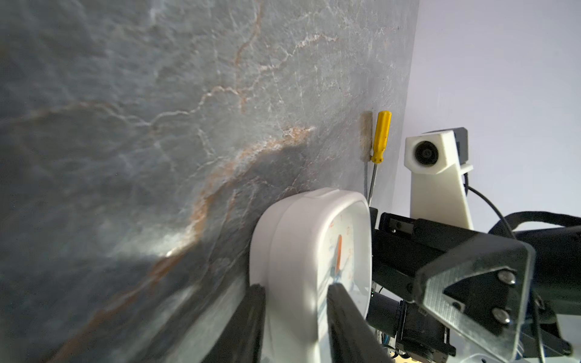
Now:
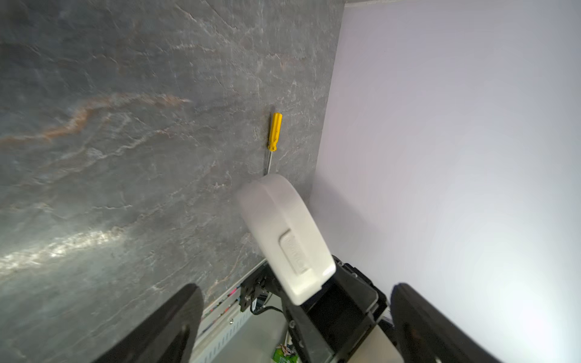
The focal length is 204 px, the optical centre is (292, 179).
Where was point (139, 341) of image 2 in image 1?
on the gripper
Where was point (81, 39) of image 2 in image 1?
[188, 65]
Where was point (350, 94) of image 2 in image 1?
[441, 64]
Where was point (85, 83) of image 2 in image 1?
[201, 150]
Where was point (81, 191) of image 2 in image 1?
[211, 333]
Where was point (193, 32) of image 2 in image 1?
[318, 13]
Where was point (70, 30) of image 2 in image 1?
[170, 48]
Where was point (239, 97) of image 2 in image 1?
[353, 102]
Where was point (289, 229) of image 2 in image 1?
moved
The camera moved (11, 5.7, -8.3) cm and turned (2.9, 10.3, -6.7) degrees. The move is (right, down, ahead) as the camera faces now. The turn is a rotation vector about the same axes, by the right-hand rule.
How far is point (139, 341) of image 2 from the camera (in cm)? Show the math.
In image 1: it moves with the camera, so can't triangulate
Estimated depth ≈ 6.2 cm
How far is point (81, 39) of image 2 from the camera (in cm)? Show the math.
In image 1: (188, 65)
Lens distortion: small, but non-square pixels can throw off triangulation
Estimated depth ≈ 14.7 cm
